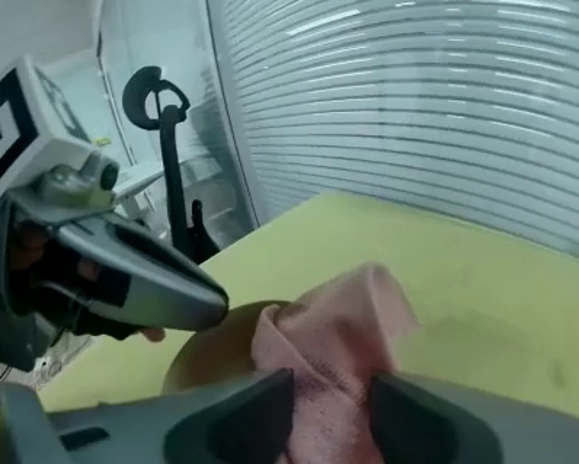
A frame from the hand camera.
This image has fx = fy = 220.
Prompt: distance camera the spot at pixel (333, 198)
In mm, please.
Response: 427 millimeters

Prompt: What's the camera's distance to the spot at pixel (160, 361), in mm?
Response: 201 millimeters

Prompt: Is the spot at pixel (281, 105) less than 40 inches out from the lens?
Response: yes

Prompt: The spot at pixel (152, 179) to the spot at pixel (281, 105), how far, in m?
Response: 0.756 meters

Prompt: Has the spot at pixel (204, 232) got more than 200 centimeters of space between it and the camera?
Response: no

